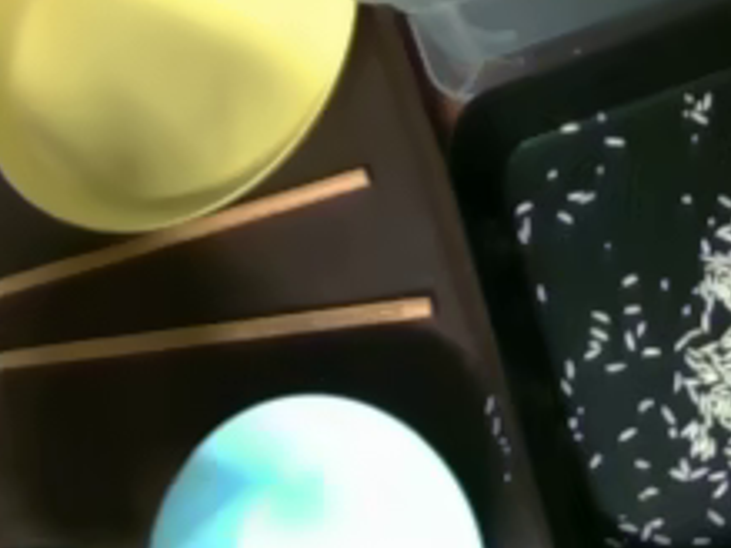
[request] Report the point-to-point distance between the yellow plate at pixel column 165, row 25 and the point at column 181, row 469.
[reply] About 19 cm.
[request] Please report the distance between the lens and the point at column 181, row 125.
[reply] About 46 cm.
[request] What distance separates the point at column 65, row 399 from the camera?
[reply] About 46 cm.
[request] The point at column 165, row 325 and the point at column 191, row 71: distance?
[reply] About 11 cm.
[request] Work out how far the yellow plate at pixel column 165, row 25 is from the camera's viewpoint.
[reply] About 48 cm.
